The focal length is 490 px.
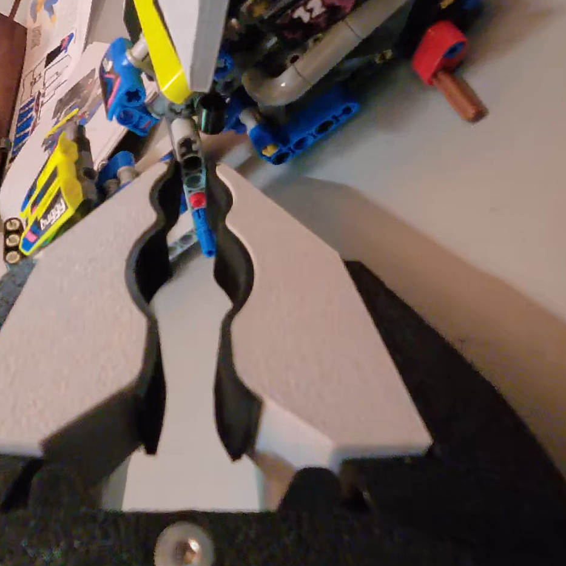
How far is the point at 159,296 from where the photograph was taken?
187mm

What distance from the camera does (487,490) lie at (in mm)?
70

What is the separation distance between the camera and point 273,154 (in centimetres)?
14.7

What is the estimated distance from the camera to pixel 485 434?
2.99 inches

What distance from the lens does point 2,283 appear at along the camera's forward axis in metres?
0.082

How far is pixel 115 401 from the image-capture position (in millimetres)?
69

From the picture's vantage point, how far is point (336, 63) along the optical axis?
120mm

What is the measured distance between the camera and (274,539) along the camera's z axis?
0.184 feet

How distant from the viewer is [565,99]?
0.122 m
